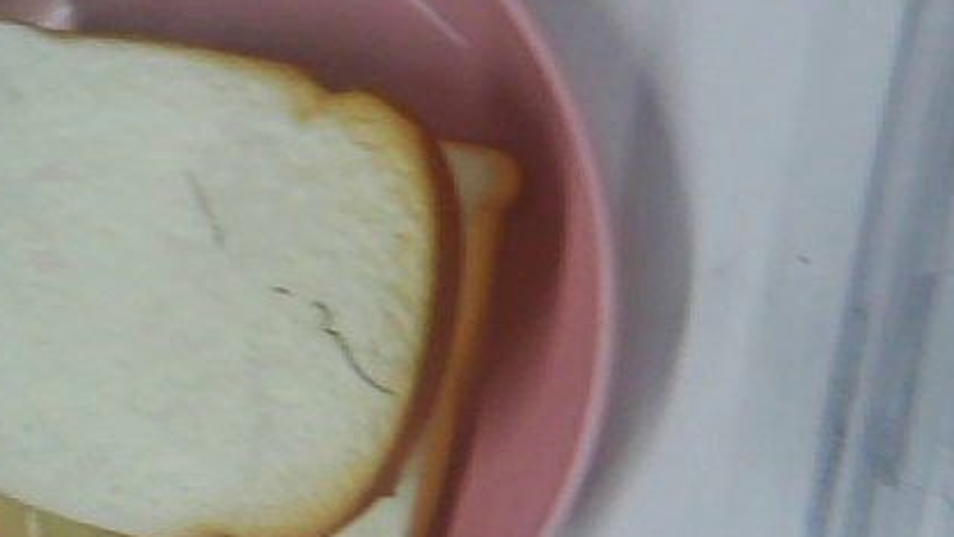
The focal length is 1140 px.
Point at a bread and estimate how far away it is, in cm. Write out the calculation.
Location: (173, 253)
Endpoints: (115, 531), (187, 50)
Span in pixels = √((187 − 115)² + (531 − 50)²) = 486 px
Physical span ≈ 10.1 cm
Distance = focal length × physical span / span in pixels = 1140 × 10.1 / 486 = 23.7 cm
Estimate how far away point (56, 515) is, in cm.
26.6
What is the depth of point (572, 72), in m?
0.27
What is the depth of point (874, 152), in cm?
25.6
